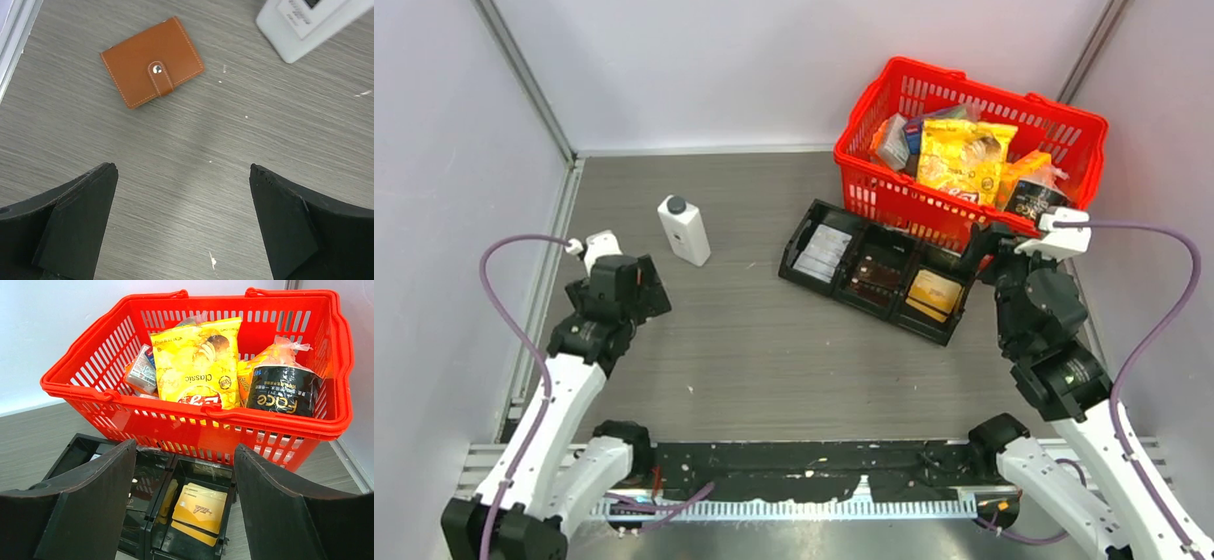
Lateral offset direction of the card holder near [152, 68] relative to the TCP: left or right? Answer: Left
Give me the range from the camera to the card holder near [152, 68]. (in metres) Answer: 0.264 m
